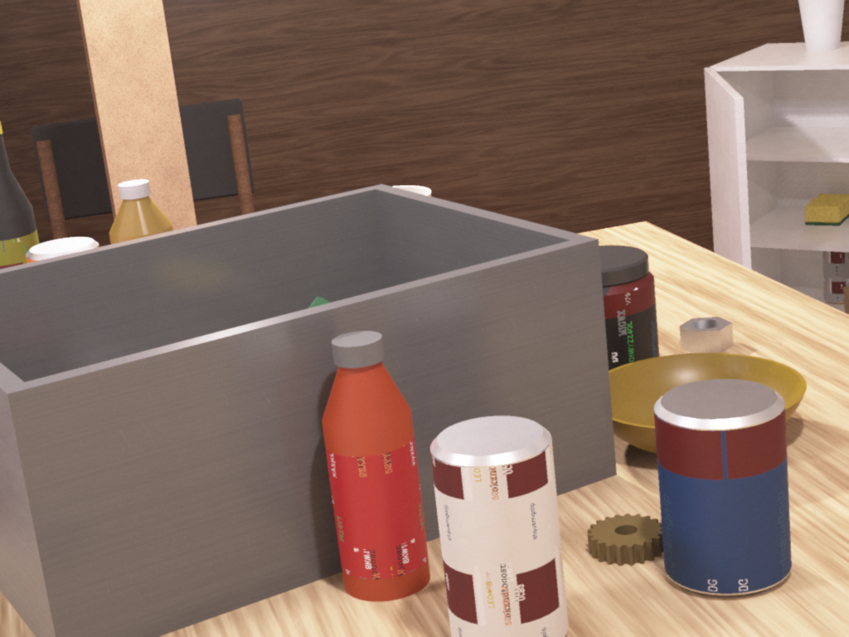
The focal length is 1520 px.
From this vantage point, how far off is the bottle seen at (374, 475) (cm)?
89.0 centimetres
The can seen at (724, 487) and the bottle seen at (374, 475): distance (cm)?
20.1 centimetres
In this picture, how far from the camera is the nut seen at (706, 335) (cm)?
127.7 centimetres
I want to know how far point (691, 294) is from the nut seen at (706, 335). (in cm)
18.1 centimetres
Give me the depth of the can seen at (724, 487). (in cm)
84.8 centimetres
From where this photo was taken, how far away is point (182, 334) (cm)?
118.4 centimetres
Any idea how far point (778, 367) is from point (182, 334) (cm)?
45.5 centimetres
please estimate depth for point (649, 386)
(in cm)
115.9 centimetres
